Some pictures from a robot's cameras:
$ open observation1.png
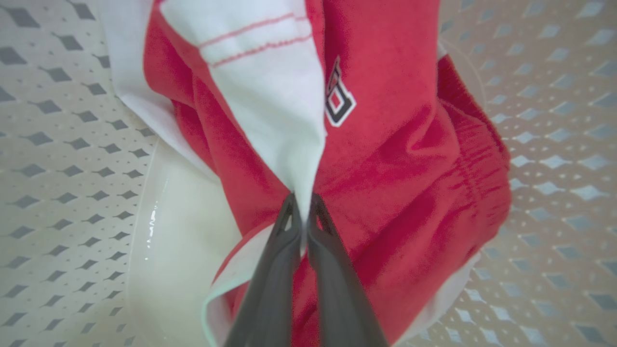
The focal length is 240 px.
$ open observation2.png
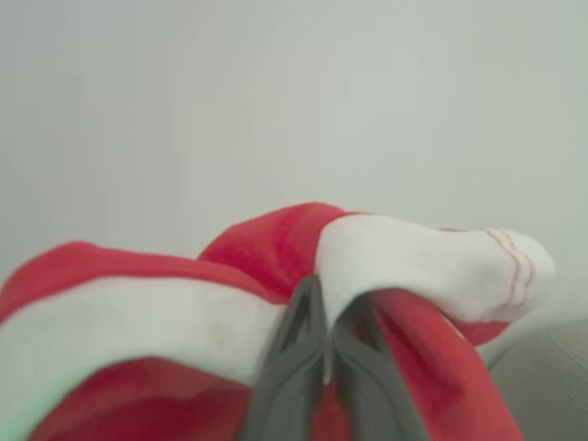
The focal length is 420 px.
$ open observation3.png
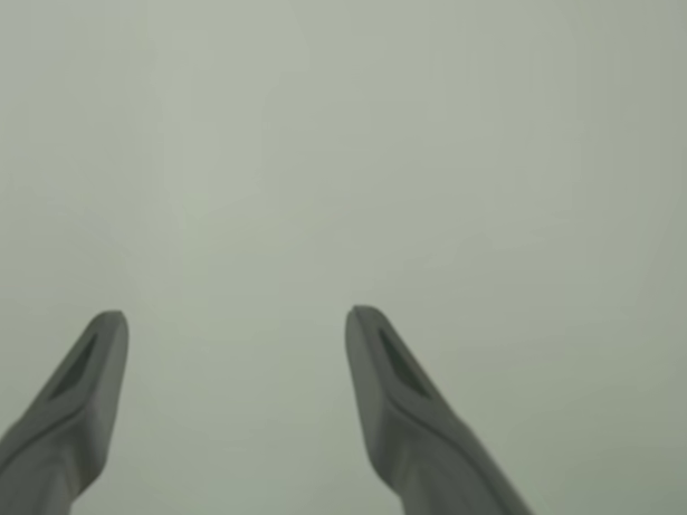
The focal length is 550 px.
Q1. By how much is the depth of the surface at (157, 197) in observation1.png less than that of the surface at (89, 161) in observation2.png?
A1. 7.4 inches

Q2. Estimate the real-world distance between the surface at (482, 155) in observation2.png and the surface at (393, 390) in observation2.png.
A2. 17.6 inches

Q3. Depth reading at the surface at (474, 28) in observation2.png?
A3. 15.4 inches

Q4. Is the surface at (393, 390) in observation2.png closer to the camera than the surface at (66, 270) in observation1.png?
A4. yes

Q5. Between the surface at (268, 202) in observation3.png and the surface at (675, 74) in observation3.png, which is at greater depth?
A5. the surface at (268, 202) in observation3.png

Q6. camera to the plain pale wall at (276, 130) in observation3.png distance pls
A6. 14.0 inches

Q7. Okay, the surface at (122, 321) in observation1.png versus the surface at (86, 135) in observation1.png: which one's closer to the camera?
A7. the surface at (86, 135) in observation1.png

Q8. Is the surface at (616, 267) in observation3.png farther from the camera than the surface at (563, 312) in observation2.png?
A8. no

